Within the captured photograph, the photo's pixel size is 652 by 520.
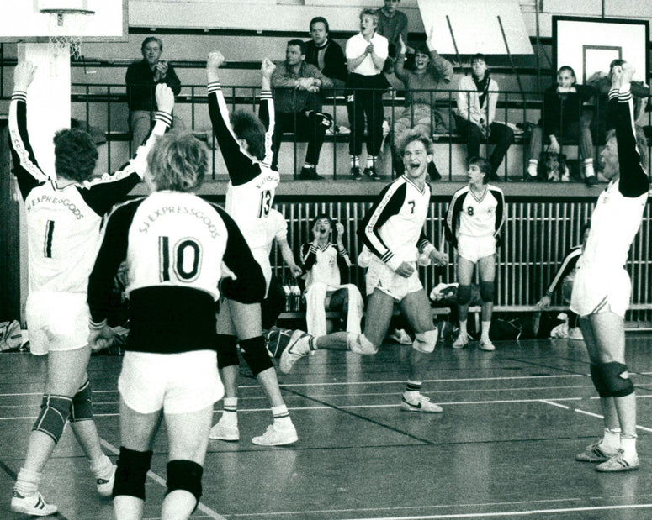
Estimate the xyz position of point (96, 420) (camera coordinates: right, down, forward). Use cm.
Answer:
(-182, 127, 892)

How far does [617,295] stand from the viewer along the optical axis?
690 cm

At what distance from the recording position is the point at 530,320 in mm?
16082

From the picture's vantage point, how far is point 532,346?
14457 mm

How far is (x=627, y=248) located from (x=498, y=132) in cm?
952

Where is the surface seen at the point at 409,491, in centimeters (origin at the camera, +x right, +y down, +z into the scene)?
(48, 133, 650)

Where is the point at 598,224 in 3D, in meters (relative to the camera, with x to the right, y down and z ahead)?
(1.70, -0.22, 7.03)

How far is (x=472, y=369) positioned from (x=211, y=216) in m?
7.93

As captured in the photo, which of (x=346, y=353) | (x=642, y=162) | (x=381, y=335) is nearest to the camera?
(x=642, y=162)

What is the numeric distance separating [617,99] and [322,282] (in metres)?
8.07

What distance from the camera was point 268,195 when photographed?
8026 mm

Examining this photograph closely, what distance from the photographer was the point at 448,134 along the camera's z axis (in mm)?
16764

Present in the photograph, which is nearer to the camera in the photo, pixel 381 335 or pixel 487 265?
pixel 381 335

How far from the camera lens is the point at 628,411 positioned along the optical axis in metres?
6.89

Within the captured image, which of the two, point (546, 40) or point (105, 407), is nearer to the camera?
point (105, 407)

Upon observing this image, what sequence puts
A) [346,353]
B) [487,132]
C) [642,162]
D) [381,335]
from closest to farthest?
[642,162] → [381,335] → [346,353] → [487,132]

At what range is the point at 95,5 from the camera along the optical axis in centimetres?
984

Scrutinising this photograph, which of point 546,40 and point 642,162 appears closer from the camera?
point 642,162

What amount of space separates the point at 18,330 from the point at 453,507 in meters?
8.95

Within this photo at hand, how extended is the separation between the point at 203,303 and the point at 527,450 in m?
3.88

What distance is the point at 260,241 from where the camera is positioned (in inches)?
315

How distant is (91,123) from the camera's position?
1638cm

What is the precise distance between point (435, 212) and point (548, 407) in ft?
22.5
